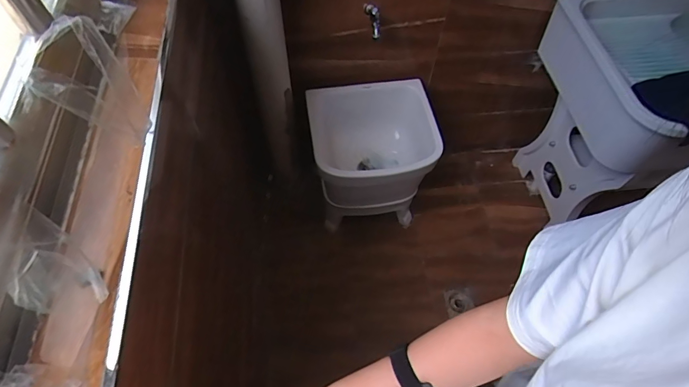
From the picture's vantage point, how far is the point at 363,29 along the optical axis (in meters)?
1.262

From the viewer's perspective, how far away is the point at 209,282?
4.367 ft

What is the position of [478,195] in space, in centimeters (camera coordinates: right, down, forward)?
(60.8, 1.1, 181.8)

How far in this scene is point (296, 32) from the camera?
1218 mm

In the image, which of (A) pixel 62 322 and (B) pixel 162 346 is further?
(B) pixel 162 346

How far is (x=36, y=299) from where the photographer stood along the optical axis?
329 millimetres

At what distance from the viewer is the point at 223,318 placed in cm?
132.5

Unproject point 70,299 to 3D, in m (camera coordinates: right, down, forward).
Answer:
(-0.288, 0.111, 0.422)

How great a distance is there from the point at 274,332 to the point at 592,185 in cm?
120.2

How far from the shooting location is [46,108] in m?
0.347

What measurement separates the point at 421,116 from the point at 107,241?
1.189 meters

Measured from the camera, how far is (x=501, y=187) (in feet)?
6.085

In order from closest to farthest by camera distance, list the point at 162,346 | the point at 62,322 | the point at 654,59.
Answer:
1. the point at 62,322
2. the point at 162,346
3. the point at 654,59

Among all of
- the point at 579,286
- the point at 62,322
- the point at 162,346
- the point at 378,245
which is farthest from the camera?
the point at 378,245

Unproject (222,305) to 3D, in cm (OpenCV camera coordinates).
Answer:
(-40.6, 37.3, 133.5)

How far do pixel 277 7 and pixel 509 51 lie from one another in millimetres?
916

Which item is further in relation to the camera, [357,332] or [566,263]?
[357,332]

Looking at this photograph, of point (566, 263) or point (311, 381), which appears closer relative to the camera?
point (566, 263)

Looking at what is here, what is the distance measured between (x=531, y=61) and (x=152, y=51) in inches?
55.21

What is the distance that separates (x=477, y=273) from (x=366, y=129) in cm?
74.0

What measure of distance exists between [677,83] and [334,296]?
123.8 cm

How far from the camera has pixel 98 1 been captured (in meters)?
0.452

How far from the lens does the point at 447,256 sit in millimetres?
1616
